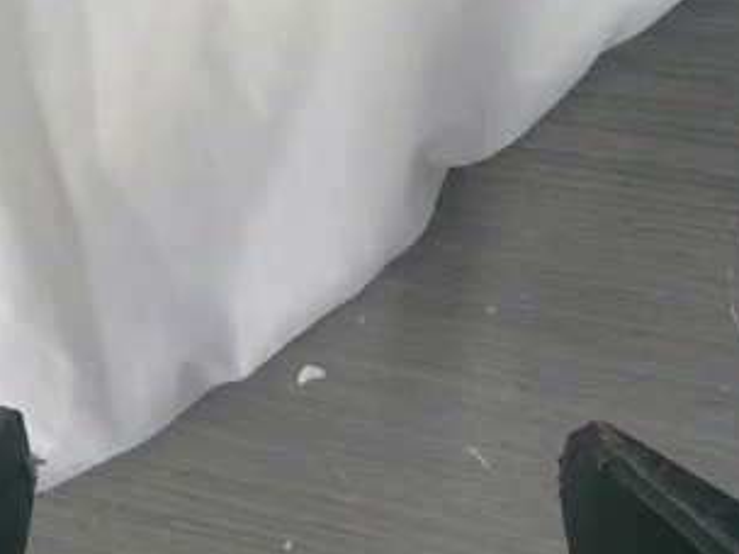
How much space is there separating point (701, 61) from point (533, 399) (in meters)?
0.121

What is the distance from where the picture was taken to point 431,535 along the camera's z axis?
0.367m

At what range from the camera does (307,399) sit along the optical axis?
0.374 m

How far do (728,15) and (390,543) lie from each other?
208mm

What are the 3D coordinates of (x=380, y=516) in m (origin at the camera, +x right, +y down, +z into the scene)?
(0.004, 0.085, 0.371)

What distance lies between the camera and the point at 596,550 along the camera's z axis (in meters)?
0.133

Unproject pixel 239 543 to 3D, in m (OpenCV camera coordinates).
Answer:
(-0.048, 0.098, 0.383)

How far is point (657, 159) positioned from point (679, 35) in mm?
39

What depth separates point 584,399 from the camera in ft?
1.161

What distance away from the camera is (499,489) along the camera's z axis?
361 millimetres

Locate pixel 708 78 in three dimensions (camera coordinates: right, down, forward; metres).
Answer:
(0.107, -0.062, 0.341)

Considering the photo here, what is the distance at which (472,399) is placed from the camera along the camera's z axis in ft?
1.187

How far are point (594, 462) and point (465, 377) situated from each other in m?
0.228

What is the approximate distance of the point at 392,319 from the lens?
36.6 cm

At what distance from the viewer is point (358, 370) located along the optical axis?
370mm

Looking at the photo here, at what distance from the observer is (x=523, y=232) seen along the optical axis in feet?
1.166
